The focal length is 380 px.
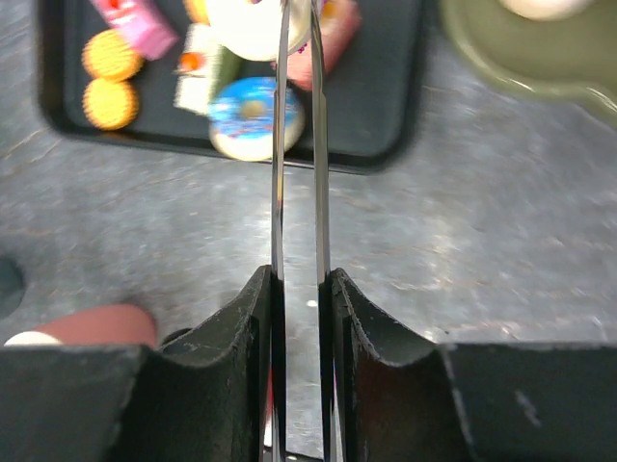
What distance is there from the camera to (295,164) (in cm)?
29.8

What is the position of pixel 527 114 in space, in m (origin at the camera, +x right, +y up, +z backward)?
(0.163, 0.088, -0.277)

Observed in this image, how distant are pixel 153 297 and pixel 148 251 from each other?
0.152ft

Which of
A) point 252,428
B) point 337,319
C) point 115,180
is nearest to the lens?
point 252,428

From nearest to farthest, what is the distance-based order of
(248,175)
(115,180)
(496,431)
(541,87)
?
(496,431) < (541,87) < (248,175) < (115,180)

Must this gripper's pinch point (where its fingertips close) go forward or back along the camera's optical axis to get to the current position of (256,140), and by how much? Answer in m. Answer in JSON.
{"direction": "forward", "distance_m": 0.125}

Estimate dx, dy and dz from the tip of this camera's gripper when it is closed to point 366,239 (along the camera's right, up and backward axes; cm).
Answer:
(5.2, 1.2, -16.7)

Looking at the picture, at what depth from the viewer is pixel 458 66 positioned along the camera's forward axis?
0.930ft

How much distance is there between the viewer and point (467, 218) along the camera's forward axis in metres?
0.296

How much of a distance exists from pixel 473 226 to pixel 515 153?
0.062 meters

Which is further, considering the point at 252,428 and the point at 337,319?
the point at 337,319

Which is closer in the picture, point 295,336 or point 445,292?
point 445,292

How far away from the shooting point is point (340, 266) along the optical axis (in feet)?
1.063

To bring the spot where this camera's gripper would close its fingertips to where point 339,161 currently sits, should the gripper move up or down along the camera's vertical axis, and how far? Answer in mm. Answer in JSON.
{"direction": "up", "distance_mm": 74}

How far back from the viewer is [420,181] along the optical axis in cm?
30.0

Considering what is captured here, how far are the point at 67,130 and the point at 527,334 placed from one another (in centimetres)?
43.9

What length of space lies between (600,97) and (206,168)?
31.0cm

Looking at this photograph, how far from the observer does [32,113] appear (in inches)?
14.81

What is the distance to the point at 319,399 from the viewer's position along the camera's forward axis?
34.5 cm

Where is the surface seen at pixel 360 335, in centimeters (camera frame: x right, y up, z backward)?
(1.2, -2.3, -8.3)

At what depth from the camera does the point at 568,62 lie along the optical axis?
25.7 centimetres

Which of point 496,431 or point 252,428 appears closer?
point 496,431

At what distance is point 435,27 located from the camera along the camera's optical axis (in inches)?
11.16

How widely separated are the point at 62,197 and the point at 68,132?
0.073 metres

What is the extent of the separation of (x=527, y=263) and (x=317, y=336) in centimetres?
18.2

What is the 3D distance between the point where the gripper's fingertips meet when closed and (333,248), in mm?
176

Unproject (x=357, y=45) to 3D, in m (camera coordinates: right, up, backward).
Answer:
(0.040, 0.148, -0.297)
